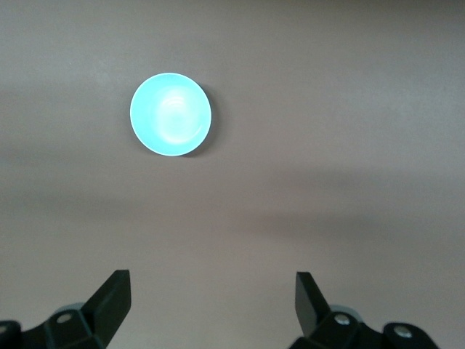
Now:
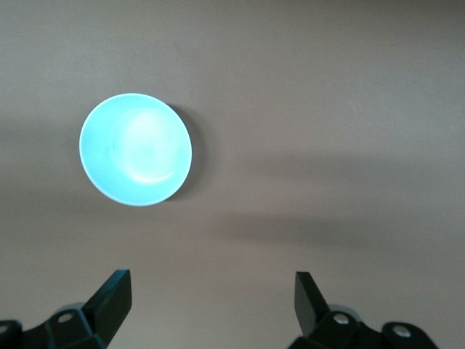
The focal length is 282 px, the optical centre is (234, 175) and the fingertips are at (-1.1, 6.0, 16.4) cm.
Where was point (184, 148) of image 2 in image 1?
[204, 116]
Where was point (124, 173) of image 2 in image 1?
[158, 134]
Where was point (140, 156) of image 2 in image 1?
[171, 122]
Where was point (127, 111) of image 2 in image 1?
[164, 88]
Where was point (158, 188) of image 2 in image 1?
[184, 145]
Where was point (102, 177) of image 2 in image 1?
[144, 133]
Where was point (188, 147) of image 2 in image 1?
[208, 114]
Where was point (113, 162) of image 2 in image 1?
[151, 126]
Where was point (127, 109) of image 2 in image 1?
[165, 86]
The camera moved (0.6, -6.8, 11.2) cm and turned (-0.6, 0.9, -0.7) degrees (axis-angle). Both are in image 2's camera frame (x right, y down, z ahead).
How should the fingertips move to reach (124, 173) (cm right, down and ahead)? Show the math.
Same point in image 1: (158, 134)
Lens distortion: small
With the camera's turn undone = (158, 134) rotated by (0.6, -0.9, 0.7) degrees = (154, 130)
Shift in y = 130 - 173 = -43 px
Pixels from centre = 130 - 175 = -45 px
Depth = (focal length * move down - pixels from centre * move ahead) / shift = (282 * (-6.8) - (-45) * 11.2) / (-43) = (-1917.6 - (-504)) / (-43) = -1413.6 / (-43) = 32.9 cm
Right of the camera = (x - centre x) * depth / focal length = (124 - 234) * 32.9 / 282 = -12.8 cm
Down from the camera = (y - centre y) * depth / focal length = (173 - 175) * 32.9 / 282 = -0.2 cm
From the fingertips = (right, down, depth) - fingertips = (-12.8, -0.2, 32.9) - (-1.1, 6.0, 16.4) = (-11.7, -6.2, 16.5) cm
Between the fingers? no
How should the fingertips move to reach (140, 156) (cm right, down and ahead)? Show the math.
Same point in image 1: (171, 122)
Lens distortion: small
With the camera's turn undone = (171, 122) rotated by (0.6, -0.9, 0.7) degrees = (167, 118)
Shift in y = 118 - 156 = -38 px
Pixels from centre = 118 - 175 = -57 px
Depth = (focal length * move down - pixels from centre * move ahead) / shift = (282 * (-6.8) - (-57) * 11.2) / (-38) = (-1917.6 - (-638.4)) / (-38) = -1279.2 / (-38) = 33.7 cm
Right of the camera = (x - centre x) * depth / focal length = (140 - 234) * 33.7 / 282 = -11.2 cm
Down from the camera = (y - centre y) * depth / focal length = (156 - 175) * 33.7 / 282 = -2.3 cm
From the fingertips = (right, down, depth) - fingertips = (-11.2, -2.3, 33.7) - (-1.1, 6.0, 16.4) = (-10.1, -8.3, 17.3) cm
Between the fingers? no
